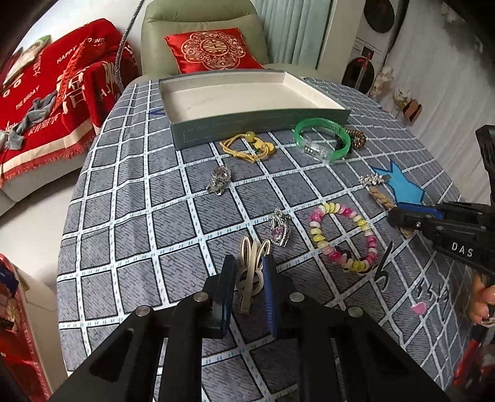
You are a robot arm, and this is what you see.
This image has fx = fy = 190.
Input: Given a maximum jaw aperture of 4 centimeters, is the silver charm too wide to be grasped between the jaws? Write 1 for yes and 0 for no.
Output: 0
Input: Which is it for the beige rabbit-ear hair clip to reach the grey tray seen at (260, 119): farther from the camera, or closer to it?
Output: Farther.
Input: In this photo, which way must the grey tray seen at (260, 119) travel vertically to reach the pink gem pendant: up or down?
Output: Down.
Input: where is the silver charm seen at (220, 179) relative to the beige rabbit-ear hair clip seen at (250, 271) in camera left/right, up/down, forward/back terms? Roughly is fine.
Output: 3 centimeters to the left, 7 centimeters up, 5 centimeters forward.
